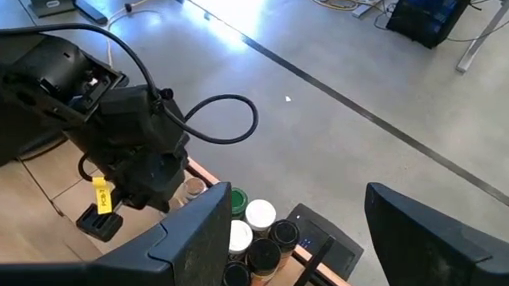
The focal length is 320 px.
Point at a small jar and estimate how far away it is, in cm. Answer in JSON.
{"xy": [260, 210], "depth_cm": 47.6}
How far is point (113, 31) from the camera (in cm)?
227.1
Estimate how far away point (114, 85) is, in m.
0.354
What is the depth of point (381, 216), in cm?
9.2
